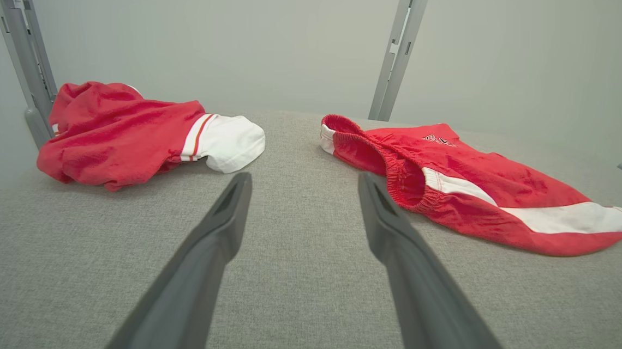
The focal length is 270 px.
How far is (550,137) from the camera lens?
98.6 cm

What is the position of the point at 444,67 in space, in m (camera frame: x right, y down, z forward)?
(0.407, -0.329, 0.821)

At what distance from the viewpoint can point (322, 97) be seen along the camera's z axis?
83.5cm

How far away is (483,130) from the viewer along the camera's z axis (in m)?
0.953

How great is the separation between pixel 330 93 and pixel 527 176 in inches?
23.27

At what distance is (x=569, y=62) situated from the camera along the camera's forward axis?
838 mm

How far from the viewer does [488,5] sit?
0.736 m

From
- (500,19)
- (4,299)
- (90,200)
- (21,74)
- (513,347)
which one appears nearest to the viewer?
(4,299)

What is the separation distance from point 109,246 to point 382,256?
238 mm

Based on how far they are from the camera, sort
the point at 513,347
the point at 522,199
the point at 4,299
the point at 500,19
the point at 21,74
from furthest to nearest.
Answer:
the point at 500,19 → the point at 21,74 → the point at 522,199 → the point at 513,347 → the point at 4,299

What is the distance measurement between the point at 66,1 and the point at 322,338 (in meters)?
0.962

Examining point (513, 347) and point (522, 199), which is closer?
point (513, 347)

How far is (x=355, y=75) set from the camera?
0.808m

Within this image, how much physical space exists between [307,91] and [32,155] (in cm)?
77.8

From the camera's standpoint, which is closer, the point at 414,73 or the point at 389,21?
the point at 389,21

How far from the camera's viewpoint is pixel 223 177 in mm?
307

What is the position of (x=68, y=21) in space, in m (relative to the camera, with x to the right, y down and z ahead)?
(-0.652, -0.414, 0.641)

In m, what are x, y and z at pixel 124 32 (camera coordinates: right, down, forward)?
(-0.511, -0.389, 0.676)

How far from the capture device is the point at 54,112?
0.305 meters

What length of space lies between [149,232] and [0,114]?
26.32 inches

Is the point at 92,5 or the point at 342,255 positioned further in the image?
the point at 92,5

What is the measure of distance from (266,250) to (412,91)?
0.788m

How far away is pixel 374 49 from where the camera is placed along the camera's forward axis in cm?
77.3
